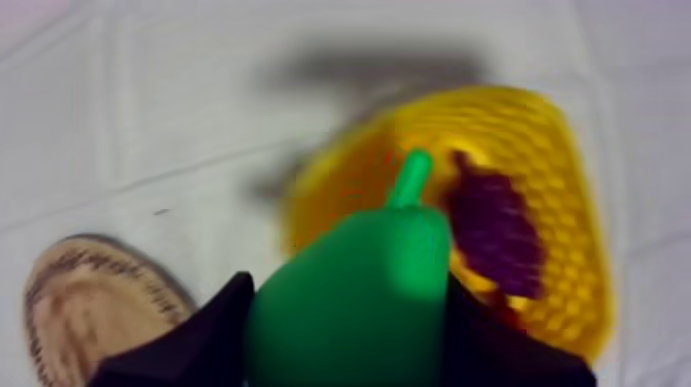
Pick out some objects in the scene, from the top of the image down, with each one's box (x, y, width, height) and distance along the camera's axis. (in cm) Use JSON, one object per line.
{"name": "yellow plastic basket", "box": [286, 87, 327, 274], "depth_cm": 23.7}
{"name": "round wooden coaster", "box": [25, 236, 167, 151], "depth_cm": 34.1}

